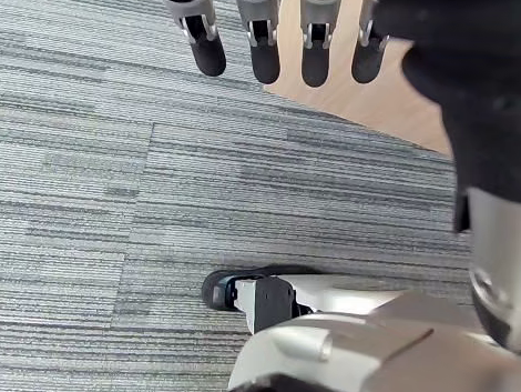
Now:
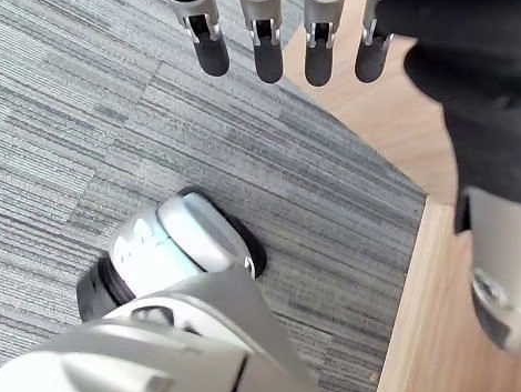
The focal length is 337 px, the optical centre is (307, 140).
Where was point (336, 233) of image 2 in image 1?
[384, 236]
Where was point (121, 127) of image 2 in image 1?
[135, 202]
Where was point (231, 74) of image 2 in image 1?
[226, 111]
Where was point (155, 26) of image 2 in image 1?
[137, 91]
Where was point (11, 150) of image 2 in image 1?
[40, 260]
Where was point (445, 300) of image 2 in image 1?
out of view
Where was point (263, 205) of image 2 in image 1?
[299, 232]
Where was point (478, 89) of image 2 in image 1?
on the gripper
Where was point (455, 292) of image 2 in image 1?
out of view
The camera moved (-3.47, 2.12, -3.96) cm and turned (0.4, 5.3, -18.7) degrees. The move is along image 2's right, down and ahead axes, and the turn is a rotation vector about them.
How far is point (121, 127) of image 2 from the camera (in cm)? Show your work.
In image 1: (135, 202)
Lens distortion: small
Without the rotation = (135, 202) rotated by (-0.4, -5.3, 18.7) degrees = (82, 141)
Shift in x = 82 − 121 = -39 px
Pixels from centre = 82 − 307 = -225 px
Depth = (focal length × move right − pixels from centre × move ahead) ÷ shift = (337 × (-3.47) − (-225) × (-3.96)) ÷ (-39) = (-1169.39 − 891) ÷ (-39) = -2060.39 ÷ (-39) = 52.8 cm
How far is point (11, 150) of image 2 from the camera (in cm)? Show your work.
In image 1: (40, 260)
Lens distortion: small
Without the rotation = (40, 260) rotated by (-0.4, -5.3, 18.7) degrees = (-43, 168)
Shift in x = -43 − 11 = -54 px
Pixels from centre = -43 − 307 = -350 px
Depth = (focal length × move right − pixels from centre × move ahead) ÷ shift = (337 × (-3.47) − (-350) × (-3.96)) ÷ (-54) = (-1169.39 − 1386) ÷ (-54) = -2555.39 ÷ (-54) = 47.3 cm
